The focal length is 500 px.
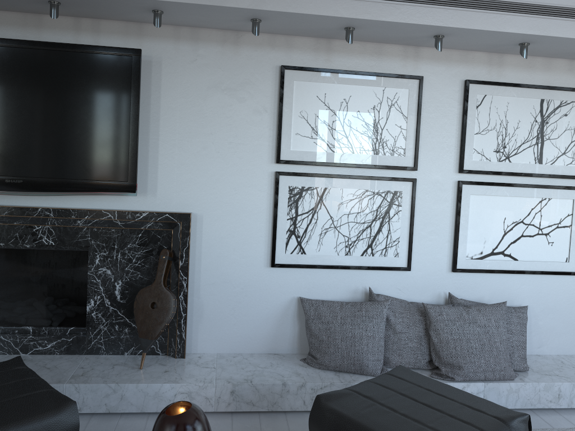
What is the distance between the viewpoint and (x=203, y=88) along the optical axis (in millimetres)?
2623

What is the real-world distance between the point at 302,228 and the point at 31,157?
141cm

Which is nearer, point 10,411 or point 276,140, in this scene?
point 10,411

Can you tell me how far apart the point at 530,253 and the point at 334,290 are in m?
1.17

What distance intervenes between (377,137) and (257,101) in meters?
0.68

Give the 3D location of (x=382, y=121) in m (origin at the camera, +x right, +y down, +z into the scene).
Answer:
(0.52, -0.41, 2.73)

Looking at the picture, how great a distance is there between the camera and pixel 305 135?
8.81 feet

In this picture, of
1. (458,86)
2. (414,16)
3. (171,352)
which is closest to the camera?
(414,16)

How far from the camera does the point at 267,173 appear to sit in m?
2.69

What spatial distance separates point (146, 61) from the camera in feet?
8.46

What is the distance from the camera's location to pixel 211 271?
2.68m

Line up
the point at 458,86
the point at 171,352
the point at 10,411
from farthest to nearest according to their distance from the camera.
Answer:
the point at 458,86 → the point at 171,352 → the point at 10,411

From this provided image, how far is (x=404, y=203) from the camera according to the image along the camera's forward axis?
278 centimetres

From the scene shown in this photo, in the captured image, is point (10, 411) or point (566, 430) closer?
point (10, 411)

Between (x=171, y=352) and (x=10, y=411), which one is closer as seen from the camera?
(x=10, y=411)

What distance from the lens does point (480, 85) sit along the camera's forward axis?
2791mm

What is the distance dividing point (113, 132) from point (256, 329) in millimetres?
1283

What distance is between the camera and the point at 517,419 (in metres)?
1.67

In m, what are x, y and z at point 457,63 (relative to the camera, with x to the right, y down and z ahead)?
(0.95, -0.74, 2.78)

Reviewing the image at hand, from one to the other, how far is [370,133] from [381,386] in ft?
4.47

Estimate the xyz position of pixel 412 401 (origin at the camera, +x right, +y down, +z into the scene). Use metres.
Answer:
(0.44, 0.73, 1.76)

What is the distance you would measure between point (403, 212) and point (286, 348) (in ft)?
3.26

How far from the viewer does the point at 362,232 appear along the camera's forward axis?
109 inches
